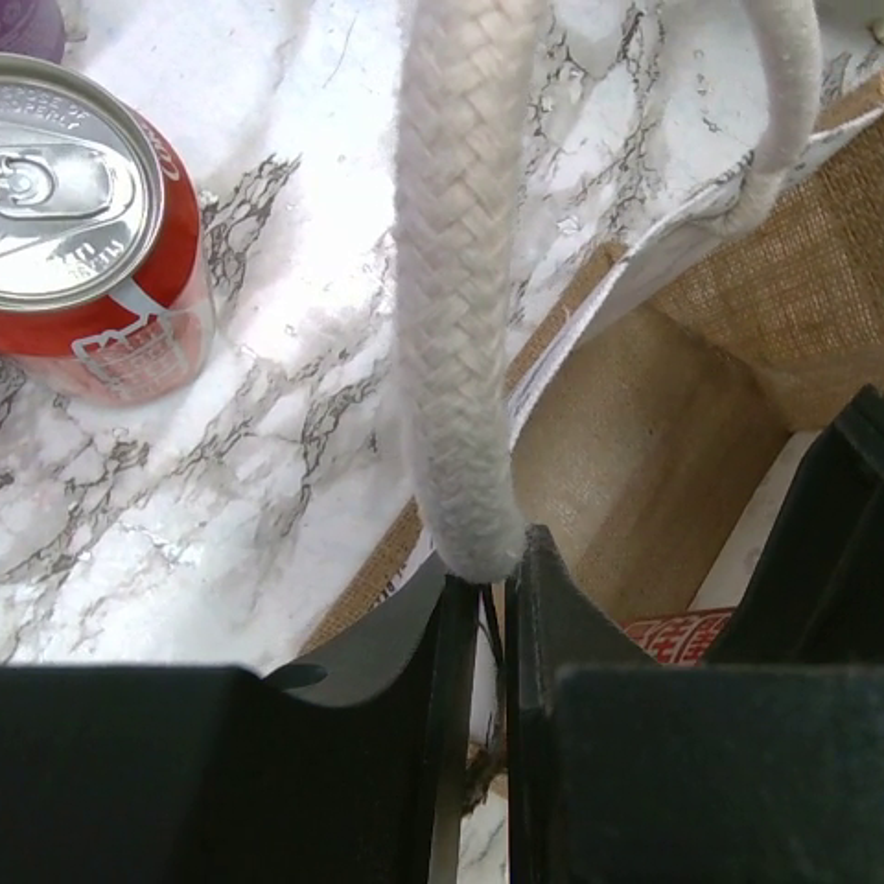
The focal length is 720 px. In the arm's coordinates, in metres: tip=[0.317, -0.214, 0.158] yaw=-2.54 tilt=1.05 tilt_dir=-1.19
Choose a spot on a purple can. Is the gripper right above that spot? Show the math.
Purple can: at (39, 37)
Going straight down, the gripper lands at: (381, 545)
Error right in the image ≈ -0.116 m
Error up in the image ≈ 0.157 m
Image right, in the arm's axes = (cos(yaw), sin(yaw)) = (cos(-2.54), sin(-2.54)) = (-0.824, -0.566)
Image up, in the arm's axes = (-sin(yaw), cos(yaw)) = (0.566, -0.824)
Move = error right · image right + error up · image up = -0.116 · (-0.824, -0.566) + 0.157 · (0.566, -0.824) = (0.184, -0.064) m
New position = tip + move = (0.317, -0.214) + (0.184, -0.064) = (0.501, -0.278) m
Distance to move = √(0.184² + (-0.064)²) = 0.195 m
Lined up (within 0.02 m)? 0.195 ≥ 0.02, so no
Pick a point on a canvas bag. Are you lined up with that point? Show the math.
Canvas bag: at (702, 341)
Going straight down, the gripper lands at: (381, 545)
Error right in the image ≈ 0.145 m
Error up in the image ≈ 0.093 m
Image right, in the arm's axes = (cos(yaw), sin(yaw)) = (cos(-2.54), sin(-2.54)) = (-0.824, -0.566)
Image up, in the arm's axes = (-sin(yaw), cos(yaw)) = (0.566, -0.824)
Move = error right · image right + error up · image up = 0.145 · (-0.824, -0.566) + 0.093 · (0.566, -0.824) = (-0.067, -0.159) m
New position = tip + move = (0.317, -0.214) + (-0.067, -0.159) = (0.250, -0.373) m
Distance to move = √((-0.067)² + (-0.159)²) = 0.173 m
Lined up (within 0.02 m)? 0.173 ≥ 0.02, so no
